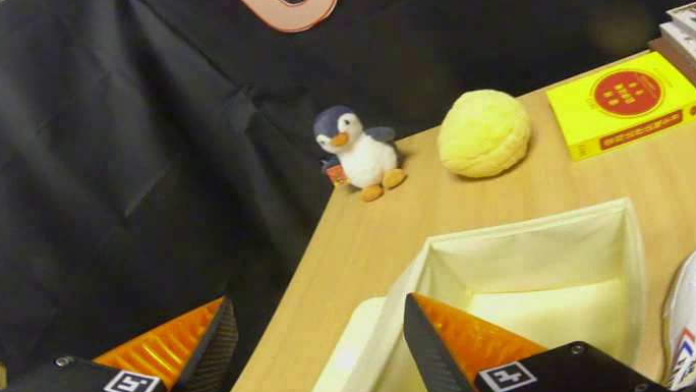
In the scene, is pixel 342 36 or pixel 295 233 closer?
pixel 342 36

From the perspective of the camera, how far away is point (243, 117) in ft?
3.275

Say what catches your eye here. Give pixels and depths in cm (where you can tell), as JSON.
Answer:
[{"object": "toy penguin", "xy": [359, 151], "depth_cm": 68.3}, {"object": "table", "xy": [680, 178]}, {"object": "box", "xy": [527, 285], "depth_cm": 33.0}, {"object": "yellow book", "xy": [624, 102]}, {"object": "round yellow ball", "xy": [484, 132], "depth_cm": 48.9}]

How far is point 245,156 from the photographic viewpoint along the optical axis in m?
1.019

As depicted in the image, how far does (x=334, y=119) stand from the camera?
64.6 cm

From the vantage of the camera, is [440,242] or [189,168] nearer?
[440,242]

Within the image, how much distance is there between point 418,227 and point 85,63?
1.020 metres

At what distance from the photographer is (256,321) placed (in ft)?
3.292

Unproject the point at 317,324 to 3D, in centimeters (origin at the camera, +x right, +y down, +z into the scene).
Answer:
(-4.5, 24.5, 51.5)

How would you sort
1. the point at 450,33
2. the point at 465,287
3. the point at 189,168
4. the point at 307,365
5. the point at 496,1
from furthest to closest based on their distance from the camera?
the point at 189,168, the point at 450,33, the point at 496,1, the point at 307,365, the point at 465,287

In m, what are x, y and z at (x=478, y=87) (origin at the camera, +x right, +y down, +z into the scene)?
(0.328, -0.296, 0.737)

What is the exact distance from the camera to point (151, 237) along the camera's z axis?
0.796m

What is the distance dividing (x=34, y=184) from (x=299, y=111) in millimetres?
825

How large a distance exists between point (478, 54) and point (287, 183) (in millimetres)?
744

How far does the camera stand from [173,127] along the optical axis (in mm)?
894

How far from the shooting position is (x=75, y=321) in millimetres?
579

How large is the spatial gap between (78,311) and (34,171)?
427 mm

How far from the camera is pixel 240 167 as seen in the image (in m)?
1.030
